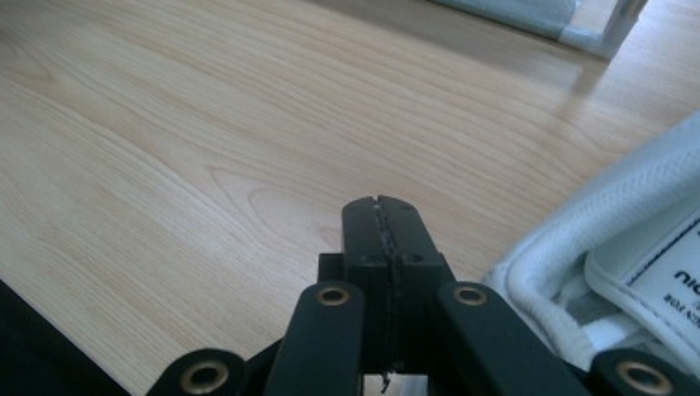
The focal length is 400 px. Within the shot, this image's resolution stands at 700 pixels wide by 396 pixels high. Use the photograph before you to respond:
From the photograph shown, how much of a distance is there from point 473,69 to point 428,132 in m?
0.063

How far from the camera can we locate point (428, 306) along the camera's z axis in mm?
77

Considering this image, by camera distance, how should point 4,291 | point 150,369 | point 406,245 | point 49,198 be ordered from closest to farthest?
point 406,245, point 150,369, point 4,291, point 49,198

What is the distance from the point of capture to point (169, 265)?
0.185 m

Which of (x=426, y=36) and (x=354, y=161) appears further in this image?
(x=426, y=36)

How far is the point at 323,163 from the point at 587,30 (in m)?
0.194

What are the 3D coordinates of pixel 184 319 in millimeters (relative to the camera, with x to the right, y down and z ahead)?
(-72, 53, 171)

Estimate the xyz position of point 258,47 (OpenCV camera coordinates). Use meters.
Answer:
(-0.062, -0.102, 0.274)

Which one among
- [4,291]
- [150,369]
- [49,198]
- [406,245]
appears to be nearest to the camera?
[406,245]

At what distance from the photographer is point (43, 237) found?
0.636 feet

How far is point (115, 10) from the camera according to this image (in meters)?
0.300

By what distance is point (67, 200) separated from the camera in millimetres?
206

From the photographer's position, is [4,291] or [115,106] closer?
[4,291]

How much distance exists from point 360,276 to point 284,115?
0.175 meters

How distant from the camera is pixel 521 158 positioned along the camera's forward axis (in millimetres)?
219

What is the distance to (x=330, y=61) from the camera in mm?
264

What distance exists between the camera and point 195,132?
23.1cm

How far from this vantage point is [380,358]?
7.8 cm

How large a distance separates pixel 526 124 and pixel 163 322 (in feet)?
0.703

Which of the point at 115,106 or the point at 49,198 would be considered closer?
the point at 49,198

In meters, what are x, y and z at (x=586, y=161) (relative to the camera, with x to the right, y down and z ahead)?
(0.126, -0.019, 0.217)

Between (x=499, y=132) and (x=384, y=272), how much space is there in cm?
17.6

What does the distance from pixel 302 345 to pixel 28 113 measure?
0.893ft
